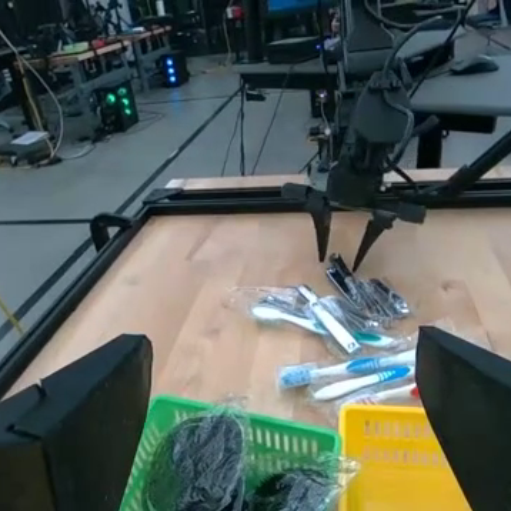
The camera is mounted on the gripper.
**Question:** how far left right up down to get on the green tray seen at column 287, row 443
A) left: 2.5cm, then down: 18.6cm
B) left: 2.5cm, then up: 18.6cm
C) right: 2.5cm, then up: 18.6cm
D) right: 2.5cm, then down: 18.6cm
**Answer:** D

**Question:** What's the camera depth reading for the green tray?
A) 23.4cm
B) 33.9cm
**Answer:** B

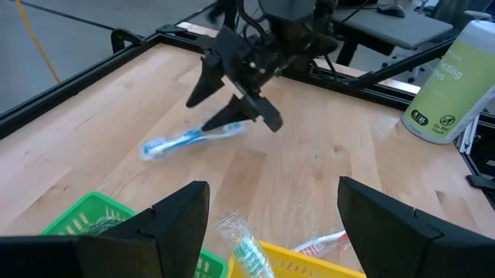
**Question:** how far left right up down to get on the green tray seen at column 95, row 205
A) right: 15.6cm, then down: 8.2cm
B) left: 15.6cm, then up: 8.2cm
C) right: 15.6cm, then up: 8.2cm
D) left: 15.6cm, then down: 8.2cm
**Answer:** D

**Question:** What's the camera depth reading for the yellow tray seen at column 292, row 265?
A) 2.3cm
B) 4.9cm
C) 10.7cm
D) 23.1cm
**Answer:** D

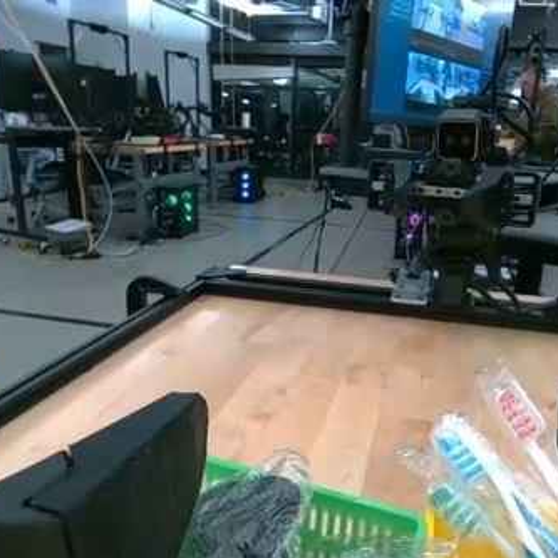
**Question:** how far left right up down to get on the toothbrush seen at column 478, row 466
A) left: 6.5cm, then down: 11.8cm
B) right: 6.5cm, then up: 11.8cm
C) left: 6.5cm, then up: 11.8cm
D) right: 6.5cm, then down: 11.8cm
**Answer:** D

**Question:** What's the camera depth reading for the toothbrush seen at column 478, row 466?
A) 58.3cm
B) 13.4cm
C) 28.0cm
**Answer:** C

